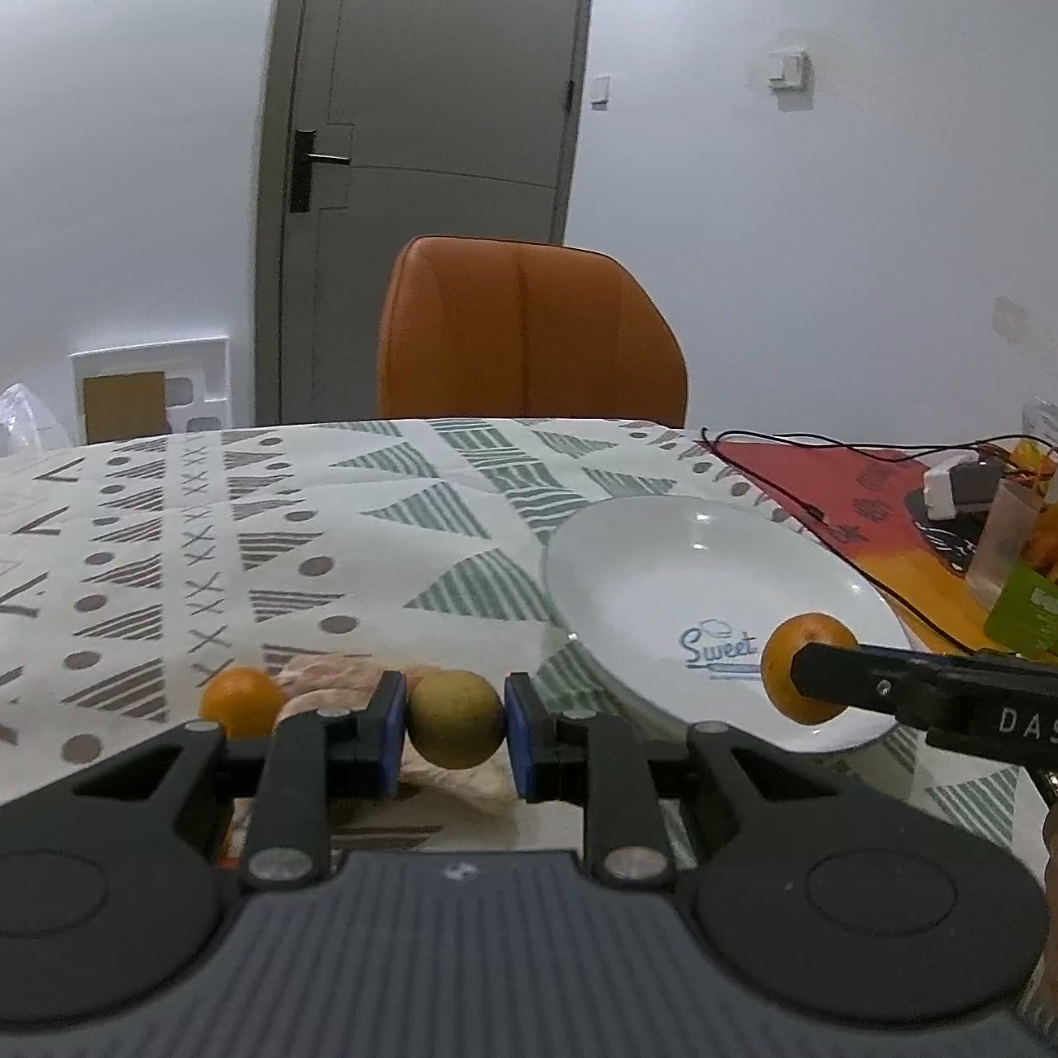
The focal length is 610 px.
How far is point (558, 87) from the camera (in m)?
1.398
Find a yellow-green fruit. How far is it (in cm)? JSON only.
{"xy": [454, 710], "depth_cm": 12.9}
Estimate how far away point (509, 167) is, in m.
1.504
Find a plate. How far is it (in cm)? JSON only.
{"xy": [675, 589], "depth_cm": 33.7}
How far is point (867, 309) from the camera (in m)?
0.780
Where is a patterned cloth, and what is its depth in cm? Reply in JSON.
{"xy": [51, 608], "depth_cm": 26.6}
